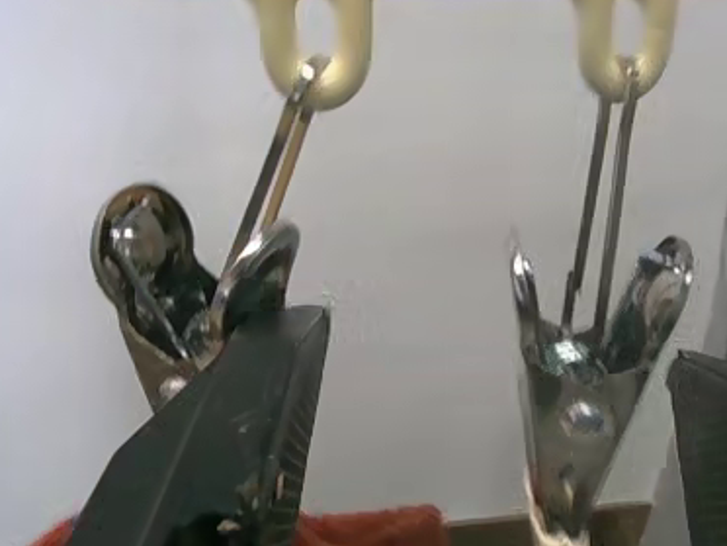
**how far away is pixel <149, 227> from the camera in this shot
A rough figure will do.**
around 5 inches

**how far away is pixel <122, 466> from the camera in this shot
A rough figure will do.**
around 3 inches

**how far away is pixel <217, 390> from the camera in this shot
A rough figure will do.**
around 3 inches

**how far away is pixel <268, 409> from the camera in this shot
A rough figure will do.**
around 3 inches

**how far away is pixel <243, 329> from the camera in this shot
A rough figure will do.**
around 4 inches

